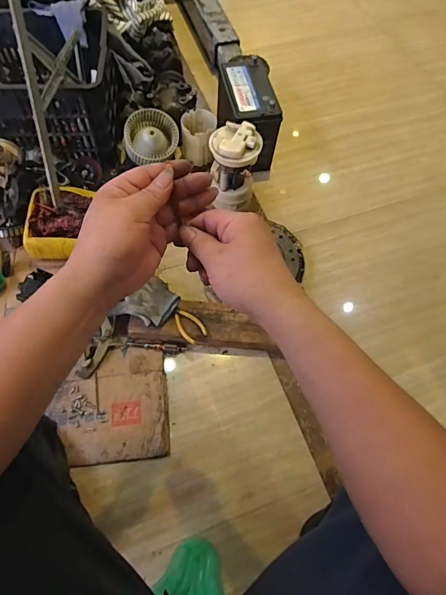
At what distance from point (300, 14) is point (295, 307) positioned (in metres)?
1.69

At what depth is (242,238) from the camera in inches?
12.23

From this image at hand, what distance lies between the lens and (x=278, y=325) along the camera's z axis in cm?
30.1

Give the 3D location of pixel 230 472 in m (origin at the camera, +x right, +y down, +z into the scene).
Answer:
(0.014, 0.345, 0.786)

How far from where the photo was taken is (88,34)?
3.239 ft

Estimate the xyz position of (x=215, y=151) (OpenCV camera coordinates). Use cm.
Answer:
(-1.9, -33.5, 85.0)

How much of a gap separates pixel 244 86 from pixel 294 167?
0.28 metres

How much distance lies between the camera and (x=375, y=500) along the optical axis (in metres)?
0.28

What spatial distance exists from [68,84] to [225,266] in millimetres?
810

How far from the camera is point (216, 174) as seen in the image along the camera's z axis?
93.5cm

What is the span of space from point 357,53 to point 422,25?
0.33m

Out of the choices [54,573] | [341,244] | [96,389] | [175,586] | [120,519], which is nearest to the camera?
[54,573]

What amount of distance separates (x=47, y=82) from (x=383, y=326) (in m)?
0.95

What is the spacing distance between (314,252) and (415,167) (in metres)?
0.46

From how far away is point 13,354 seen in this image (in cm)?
28.4

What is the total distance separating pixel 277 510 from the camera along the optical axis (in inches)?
30.19

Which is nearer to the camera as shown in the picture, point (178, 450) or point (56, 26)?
point (178, 450)

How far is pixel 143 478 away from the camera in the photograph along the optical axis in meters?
0.76

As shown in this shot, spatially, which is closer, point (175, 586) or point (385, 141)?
point (175, 586)

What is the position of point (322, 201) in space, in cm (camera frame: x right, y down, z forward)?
(28.1, -27.8, 109.2)

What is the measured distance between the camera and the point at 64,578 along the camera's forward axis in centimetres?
39.2

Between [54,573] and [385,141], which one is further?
[385,141]

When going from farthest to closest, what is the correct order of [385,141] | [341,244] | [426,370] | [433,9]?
[433,9] → [385,141] → [341,244] → [426,370]
